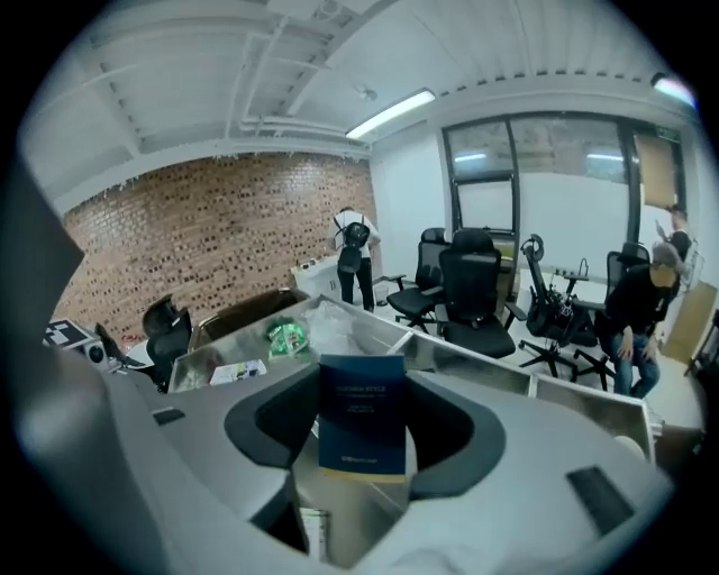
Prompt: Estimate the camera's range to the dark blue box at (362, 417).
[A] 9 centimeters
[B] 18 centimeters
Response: A

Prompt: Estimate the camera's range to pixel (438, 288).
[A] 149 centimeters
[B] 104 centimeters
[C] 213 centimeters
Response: A

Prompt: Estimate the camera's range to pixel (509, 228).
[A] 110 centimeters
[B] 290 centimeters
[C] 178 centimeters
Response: C

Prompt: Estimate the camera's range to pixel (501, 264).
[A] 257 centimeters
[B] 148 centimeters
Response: B

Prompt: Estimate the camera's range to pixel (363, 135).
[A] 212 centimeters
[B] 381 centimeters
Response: A

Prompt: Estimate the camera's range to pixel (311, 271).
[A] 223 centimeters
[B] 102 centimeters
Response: A

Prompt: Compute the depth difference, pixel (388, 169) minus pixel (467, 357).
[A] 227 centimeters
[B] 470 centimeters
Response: A

